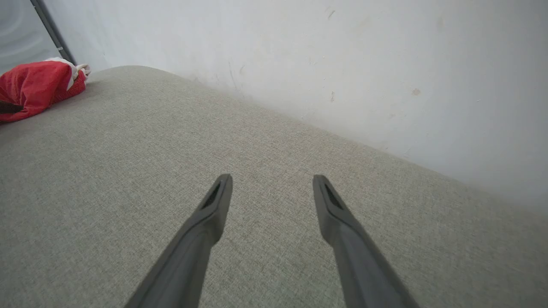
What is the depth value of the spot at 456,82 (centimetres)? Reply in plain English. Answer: The estimated depth of the spot at 456,82 from the camera is 26.7 centimetres.
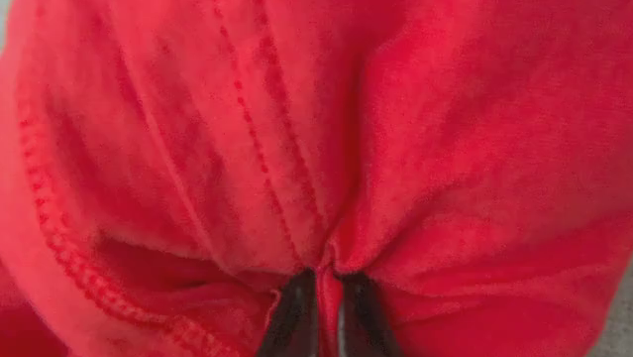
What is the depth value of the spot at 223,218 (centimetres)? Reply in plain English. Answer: The estimated depth of the spot at 223,218 from the camera is 9.2 centimetres.
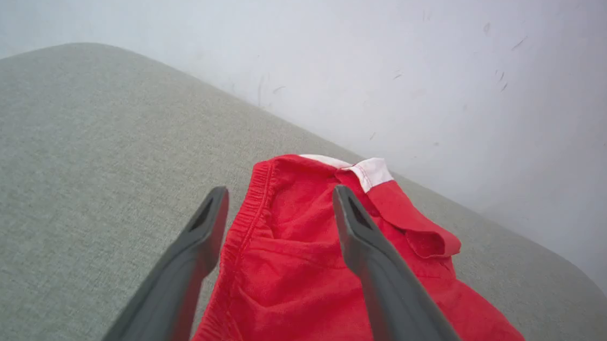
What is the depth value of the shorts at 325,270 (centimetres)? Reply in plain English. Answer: The estimated depth of the shorts at 325,270 from the camera is 21.8 centimetres.
